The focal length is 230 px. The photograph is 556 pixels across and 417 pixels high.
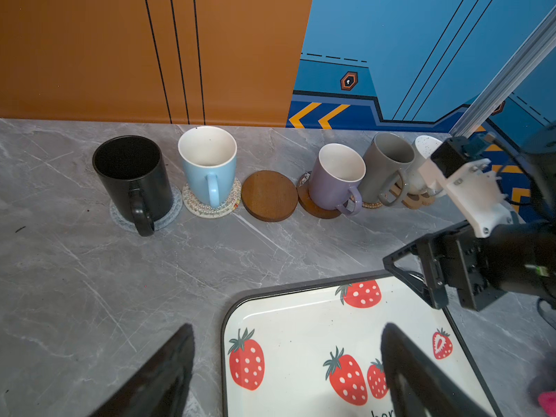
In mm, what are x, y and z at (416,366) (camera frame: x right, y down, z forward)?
(42, 44, 69)

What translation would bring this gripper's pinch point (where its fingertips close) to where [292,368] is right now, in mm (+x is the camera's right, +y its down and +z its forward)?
(16, 145, 211)

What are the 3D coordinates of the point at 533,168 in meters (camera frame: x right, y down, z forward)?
(0.164, -0.024, 0.142)

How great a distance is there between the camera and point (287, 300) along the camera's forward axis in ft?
1.13

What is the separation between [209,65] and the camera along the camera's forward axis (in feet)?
1.54

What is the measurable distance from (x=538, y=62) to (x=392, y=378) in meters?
0.87

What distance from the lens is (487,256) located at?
202 mm

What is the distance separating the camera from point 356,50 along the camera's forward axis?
49.8 centimetres

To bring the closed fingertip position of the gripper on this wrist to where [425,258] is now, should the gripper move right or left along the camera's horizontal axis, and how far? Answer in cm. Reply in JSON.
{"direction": "right", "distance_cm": 13.7}

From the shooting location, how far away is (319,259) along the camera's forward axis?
1.314ft

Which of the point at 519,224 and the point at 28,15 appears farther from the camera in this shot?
the point at 28,15

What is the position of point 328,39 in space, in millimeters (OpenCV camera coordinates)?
(105, -326, 471)

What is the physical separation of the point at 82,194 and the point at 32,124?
0.655 feet

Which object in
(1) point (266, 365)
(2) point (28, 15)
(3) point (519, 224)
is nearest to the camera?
(3) point (519, 224)

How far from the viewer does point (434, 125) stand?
721mm

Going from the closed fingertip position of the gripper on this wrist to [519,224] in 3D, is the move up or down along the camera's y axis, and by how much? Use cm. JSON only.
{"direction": "up", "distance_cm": 3.6}

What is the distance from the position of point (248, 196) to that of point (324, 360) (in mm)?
270

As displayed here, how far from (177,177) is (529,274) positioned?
0.48 metres

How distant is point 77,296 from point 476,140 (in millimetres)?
499

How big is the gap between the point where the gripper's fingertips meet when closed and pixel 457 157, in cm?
23.1

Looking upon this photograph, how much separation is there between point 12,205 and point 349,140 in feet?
2.13

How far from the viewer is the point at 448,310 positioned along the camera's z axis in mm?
367

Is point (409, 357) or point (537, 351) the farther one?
point (537, 351)

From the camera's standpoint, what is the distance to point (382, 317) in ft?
1.18

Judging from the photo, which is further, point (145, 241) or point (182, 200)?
point (182, 200)

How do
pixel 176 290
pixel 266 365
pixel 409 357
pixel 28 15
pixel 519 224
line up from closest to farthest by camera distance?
1. pixel 409 357
2. pixel 519 224
3. pixel 266 365
4. pixel 176 290
5. pixel 28 15

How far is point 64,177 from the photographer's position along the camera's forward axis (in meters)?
0.41
